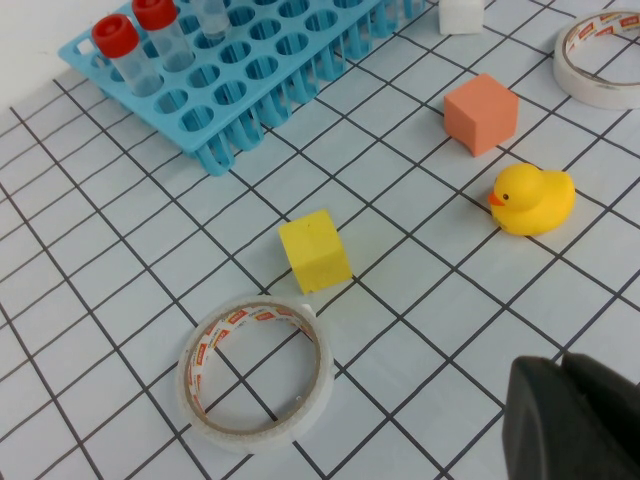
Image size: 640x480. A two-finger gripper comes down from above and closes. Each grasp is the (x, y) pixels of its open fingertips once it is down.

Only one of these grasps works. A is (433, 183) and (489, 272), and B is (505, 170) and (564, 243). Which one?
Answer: B

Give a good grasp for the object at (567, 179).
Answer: [[479, 220], [588, 189]]

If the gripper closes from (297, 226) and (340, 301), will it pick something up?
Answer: Yes

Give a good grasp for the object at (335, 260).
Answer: [[277, 277], [358, 246]]

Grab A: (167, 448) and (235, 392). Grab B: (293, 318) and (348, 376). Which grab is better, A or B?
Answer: A

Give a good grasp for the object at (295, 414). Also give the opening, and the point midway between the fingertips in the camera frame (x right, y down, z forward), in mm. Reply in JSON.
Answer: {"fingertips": [[174, 431], [222, 398]], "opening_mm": 32, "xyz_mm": [-72, 98, 354]}

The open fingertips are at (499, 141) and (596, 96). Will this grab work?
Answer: No

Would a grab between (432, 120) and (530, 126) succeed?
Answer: Yes

